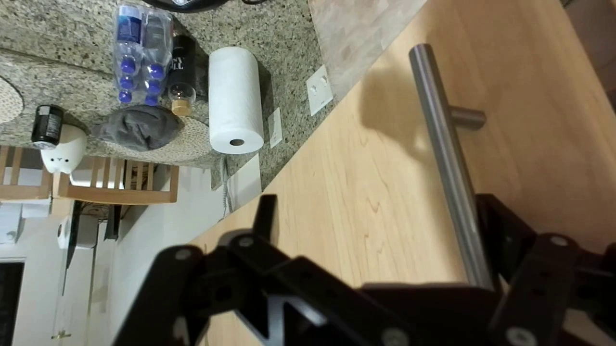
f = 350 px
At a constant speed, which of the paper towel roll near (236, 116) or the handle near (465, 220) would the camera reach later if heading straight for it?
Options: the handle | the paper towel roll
the paper towel roll
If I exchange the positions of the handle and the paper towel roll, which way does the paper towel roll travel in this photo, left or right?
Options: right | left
right
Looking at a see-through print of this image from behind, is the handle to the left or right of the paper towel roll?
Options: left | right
left
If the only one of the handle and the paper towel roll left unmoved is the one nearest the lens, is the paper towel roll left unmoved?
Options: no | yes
no
